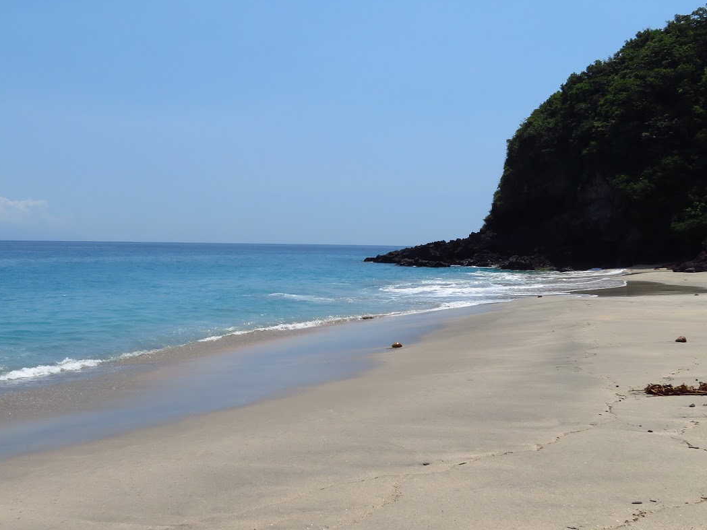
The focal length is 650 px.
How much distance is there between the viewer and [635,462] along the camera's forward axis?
432 cm

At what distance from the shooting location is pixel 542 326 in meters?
13.4

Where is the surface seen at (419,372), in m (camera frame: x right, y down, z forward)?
(0.92, 1.52, 9.14)

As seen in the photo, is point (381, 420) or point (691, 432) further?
point (381, 420)

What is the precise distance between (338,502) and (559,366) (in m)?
5.48

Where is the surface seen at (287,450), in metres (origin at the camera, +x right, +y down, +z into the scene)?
(-0.54, 1.53, 5.24)

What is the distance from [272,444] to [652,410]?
3330 mm

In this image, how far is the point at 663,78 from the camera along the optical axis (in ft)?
133

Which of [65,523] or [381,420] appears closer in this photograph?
[65,523]

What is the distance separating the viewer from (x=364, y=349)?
39.7ft

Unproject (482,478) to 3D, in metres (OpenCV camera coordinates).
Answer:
(0.82, 1.37, 4.17)

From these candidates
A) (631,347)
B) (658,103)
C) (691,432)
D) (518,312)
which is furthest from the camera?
(658,103)

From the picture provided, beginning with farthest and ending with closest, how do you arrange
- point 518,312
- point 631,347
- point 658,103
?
point 658,103
point 518,312
point 631,347

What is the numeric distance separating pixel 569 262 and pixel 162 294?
30.0 metres

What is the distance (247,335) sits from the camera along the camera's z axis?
14546 millimetres

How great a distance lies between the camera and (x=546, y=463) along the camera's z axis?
4.41 m

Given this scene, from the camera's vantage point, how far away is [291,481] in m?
4.43

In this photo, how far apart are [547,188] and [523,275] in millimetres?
11836

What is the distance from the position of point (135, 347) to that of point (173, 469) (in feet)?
27.8

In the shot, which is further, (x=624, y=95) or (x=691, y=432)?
(x=624, y=95)

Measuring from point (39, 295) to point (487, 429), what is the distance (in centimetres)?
2430

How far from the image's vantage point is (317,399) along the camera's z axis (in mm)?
7624

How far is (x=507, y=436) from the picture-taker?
5262 mm
